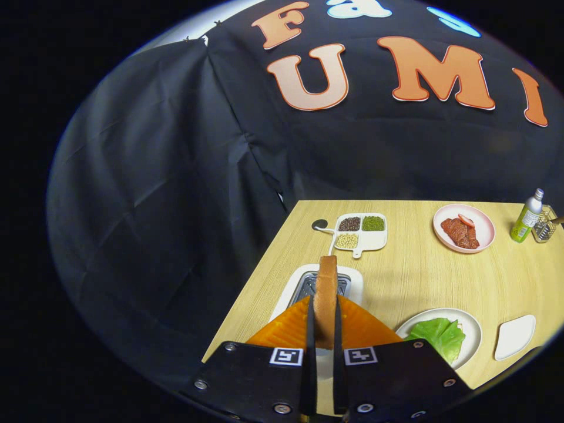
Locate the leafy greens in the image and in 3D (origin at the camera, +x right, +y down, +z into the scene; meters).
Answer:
[440, 336], at (0.268, 0.266, 0.183)

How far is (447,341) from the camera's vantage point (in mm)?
161

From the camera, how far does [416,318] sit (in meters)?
0.24

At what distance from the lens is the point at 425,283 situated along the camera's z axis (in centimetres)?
31.2

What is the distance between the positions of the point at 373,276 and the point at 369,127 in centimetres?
57.1

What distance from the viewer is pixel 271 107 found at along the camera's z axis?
2.468 ft

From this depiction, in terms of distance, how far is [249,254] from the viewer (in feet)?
3.23

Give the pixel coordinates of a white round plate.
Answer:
(469, 329)

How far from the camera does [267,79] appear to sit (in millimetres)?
638

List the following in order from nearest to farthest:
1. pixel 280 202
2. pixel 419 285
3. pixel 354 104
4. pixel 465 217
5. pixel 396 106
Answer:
pixel 419 285
pixel 465 217
pixel 396 106
pixel 354 104
pixel 280 202

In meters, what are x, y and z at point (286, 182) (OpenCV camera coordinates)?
(0.023, -0.175, 1.007)

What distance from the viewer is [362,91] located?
1.595 feet

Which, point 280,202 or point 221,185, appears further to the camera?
point 280,202

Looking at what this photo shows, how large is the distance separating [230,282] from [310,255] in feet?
1.87

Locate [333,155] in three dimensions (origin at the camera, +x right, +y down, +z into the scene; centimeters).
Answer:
(20.8, -27.3, 76.6)

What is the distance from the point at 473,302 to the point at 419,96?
26.89 inches

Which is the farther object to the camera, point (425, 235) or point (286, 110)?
point (286, 110)

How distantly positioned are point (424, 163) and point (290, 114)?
0.59 metres

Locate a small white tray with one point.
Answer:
(514,336)

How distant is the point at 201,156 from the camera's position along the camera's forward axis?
750mm

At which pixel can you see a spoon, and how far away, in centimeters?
[324, 228], 59.6 centimeters

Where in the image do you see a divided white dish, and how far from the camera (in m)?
(375, 240), 0.461 m

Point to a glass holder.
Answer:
[546,226]
